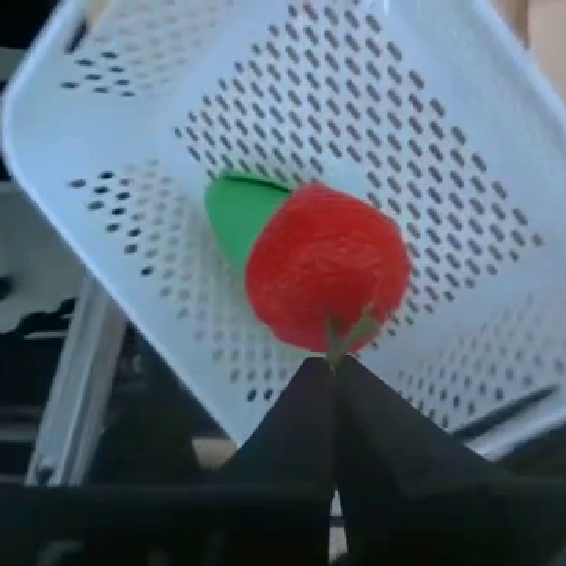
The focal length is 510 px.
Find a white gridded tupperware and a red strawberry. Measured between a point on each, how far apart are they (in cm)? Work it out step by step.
White gridded tupperware: at (384, 96), depth ~ 21.3 cm
Red strawberry: at (327, 266), depth ~ 11.4 cm
Offset across the image ~ 8.2 cm
Depth offset = 21.3 - 11.4 = 9.9 cm
Distance = sqrt(offset across the image**2 + depth offset**2) = sqrt(8.2**2 + 9.9**2) = 12.9 cm
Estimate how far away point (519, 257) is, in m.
0.216
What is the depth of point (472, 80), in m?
0.200
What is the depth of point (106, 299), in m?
0.245
